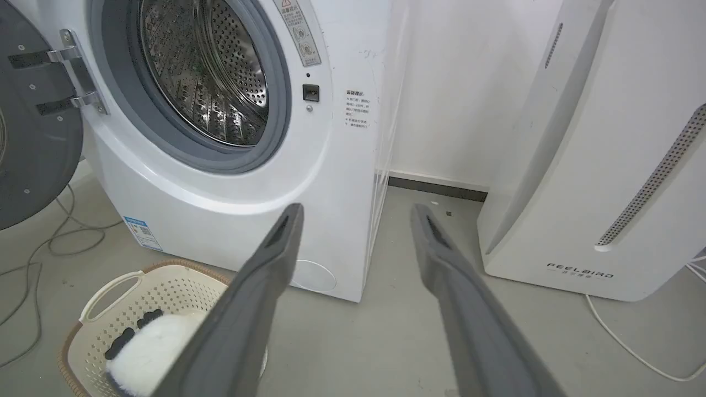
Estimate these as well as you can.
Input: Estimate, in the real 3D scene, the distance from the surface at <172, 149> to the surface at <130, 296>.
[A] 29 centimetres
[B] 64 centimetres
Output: A
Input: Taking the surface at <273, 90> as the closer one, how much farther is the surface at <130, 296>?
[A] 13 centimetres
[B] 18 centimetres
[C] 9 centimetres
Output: A
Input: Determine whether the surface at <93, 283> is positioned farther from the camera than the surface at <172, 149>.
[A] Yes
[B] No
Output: A
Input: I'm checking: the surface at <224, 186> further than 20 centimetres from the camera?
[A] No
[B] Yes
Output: B
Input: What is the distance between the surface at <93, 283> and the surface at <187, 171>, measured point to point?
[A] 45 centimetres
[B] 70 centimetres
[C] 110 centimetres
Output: A
